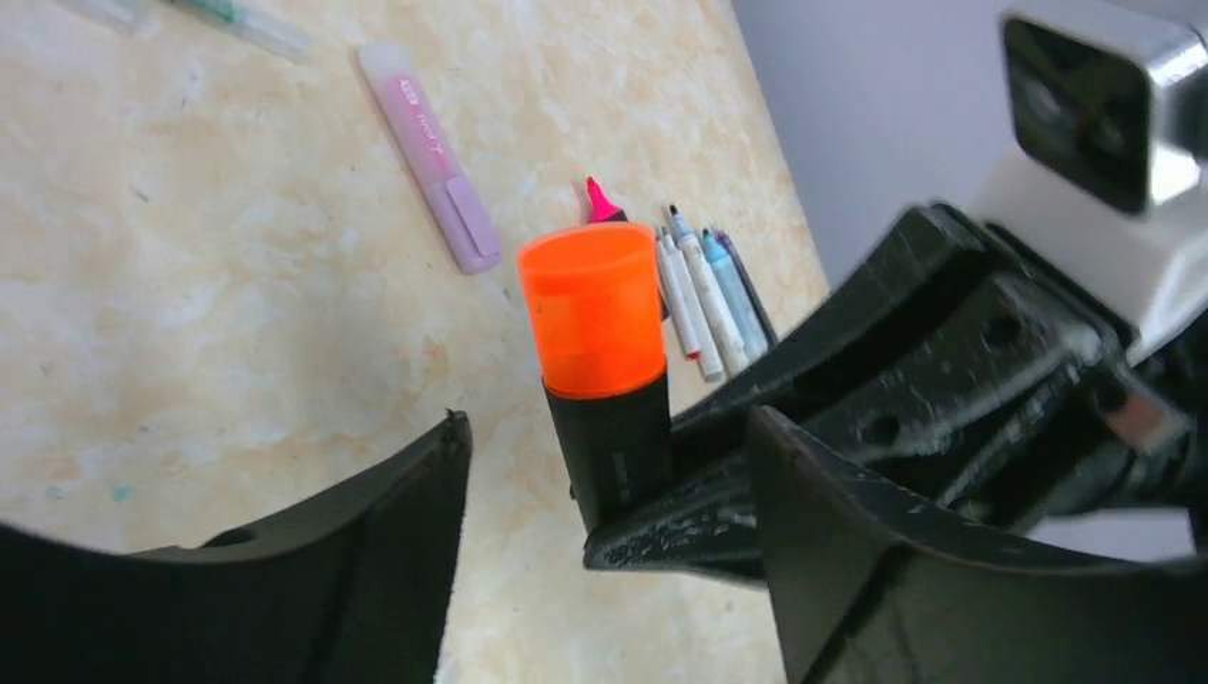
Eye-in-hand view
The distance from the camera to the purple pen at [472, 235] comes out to 297 mm.
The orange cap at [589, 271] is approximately 25 mm in width.
